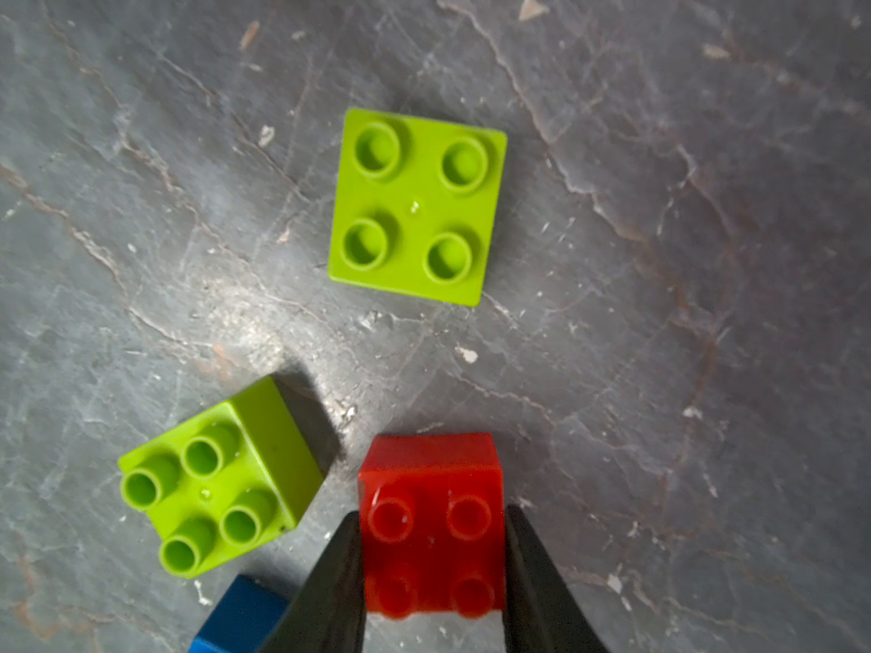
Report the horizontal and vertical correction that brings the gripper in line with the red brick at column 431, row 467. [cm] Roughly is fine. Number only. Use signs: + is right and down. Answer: 0, -3
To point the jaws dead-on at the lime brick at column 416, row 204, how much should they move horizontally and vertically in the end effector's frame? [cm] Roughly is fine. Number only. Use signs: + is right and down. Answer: 0, -7
